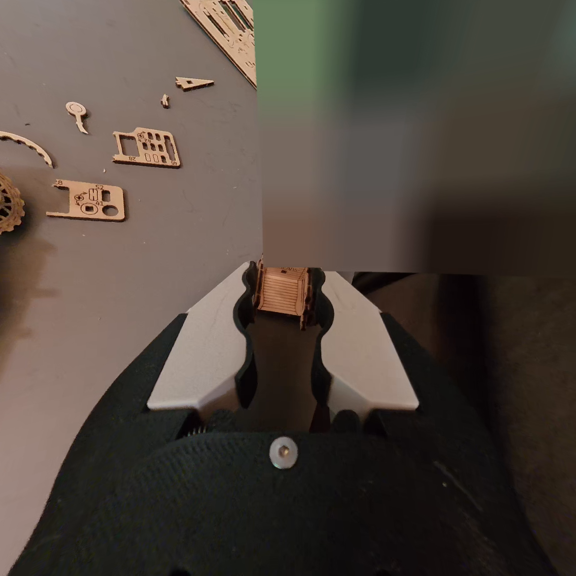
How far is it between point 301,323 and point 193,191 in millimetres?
115

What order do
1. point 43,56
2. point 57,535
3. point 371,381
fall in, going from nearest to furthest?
point 57,535 → point 371,381 → point 43,56

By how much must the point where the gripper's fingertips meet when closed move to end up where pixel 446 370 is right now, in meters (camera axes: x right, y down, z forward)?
(0.107, 0.070, 0.010)

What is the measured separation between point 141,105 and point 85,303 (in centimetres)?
14.4

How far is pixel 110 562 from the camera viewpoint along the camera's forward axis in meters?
0.037

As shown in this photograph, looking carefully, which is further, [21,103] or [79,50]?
[79,50]

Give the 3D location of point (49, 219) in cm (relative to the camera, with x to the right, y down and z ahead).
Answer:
(-12.0, -3.4, 12.2)

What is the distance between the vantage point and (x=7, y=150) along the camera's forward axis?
12.3 centimetres

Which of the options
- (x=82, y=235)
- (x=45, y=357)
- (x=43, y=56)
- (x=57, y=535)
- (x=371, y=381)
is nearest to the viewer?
(x=57, y=535)

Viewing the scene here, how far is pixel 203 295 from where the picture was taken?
0.145 meters

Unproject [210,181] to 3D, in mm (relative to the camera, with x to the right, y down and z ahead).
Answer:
(-56, -77, 175)

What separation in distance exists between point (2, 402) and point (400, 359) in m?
0.150

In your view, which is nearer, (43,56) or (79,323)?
(79,323)

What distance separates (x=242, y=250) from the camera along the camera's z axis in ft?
0.552

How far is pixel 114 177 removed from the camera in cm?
14.3

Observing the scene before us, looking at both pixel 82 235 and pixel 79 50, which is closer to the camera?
pixel 82 235

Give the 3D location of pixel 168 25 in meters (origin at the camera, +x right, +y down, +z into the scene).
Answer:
(-0.102, -0.223, 0.206)

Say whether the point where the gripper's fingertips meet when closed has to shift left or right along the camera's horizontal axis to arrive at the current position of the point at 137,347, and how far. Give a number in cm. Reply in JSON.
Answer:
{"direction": "left", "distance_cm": 7.6}

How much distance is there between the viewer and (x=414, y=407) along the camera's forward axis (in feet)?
0.206

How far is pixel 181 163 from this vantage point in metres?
0.168

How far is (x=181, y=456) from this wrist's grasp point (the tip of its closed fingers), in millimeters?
116

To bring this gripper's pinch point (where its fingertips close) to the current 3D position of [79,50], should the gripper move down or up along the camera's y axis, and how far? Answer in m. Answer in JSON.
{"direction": "up", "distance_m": 0.142}

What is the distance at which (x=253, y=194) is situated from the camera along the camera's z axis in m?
0.189

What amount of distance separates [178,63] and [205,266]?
18.0cm

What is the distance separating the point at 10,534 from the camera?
86mm

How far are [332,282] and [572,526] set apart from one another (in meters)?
0.140
